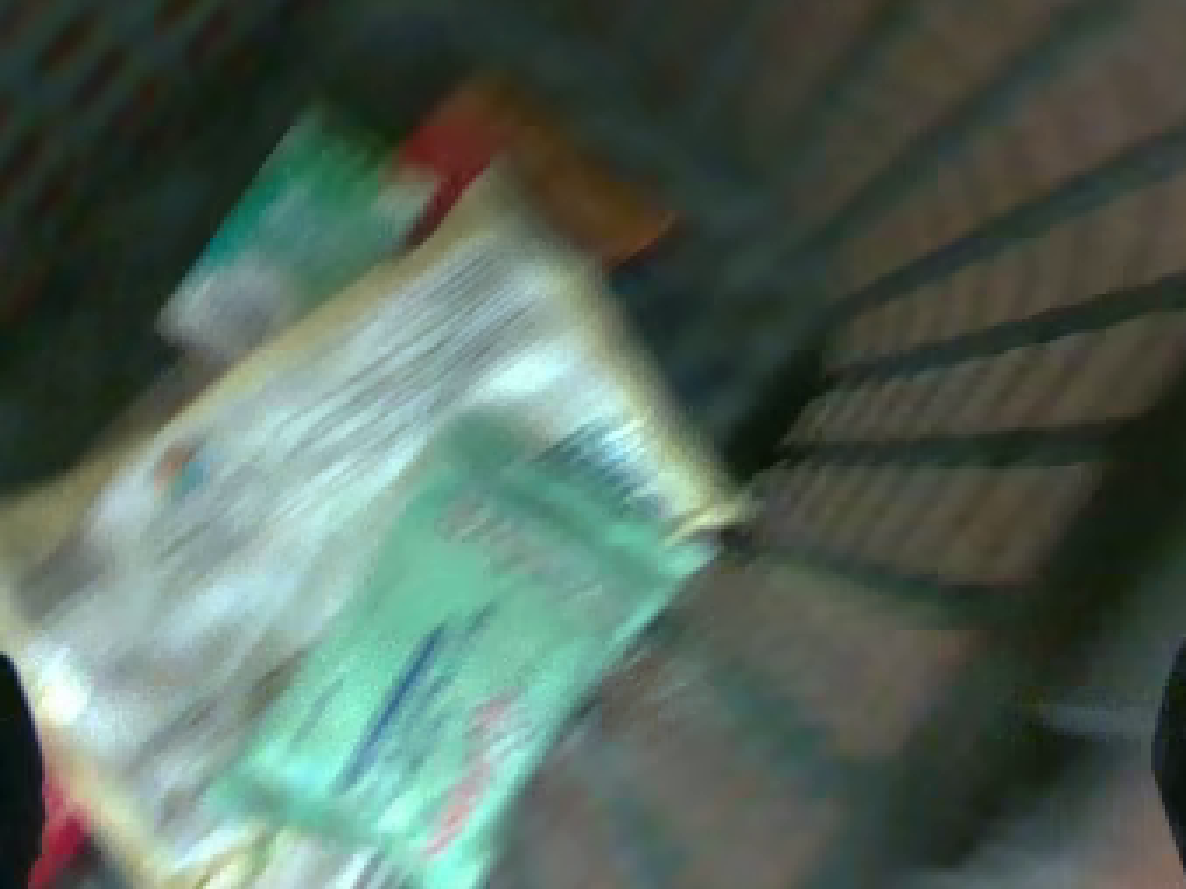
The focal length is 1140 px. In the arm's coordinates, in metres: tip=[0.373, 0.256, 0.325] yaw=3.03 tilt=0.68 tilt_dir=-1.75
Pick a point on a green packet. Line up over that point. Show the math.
Green packet: pixel (519, 586)
Where the gripper would land: (553, 607)
Offset right in the picture ≈ -0.010 m
Offset up in the picture ≈ 0.006 m
Picture right, in the arm's axes = (cos(yaw), sin(yaw)) = (cos(3.03), sin(3.03)) = (-0.994, 0.111)
Picture up, in the arm's axes = (-sin(yaw), cos(yaw)) = (-0.111, -0.994)
Move = offset right × picture right + offset up × picture up = -0.010 × (-0.994, 0.111) + 0.006 × (-0.111, -0.994) = (0.009, -0.007) m
Goal = tip + move = (0.373, 0.256) + (0.009, -0.007) = (0.382, 0.249) m
Distance to move = √(0.009² + (-0.007)²) = 0.011 m
Already lined up (within 0.02 m)? 0.011 < 0.02, so yes
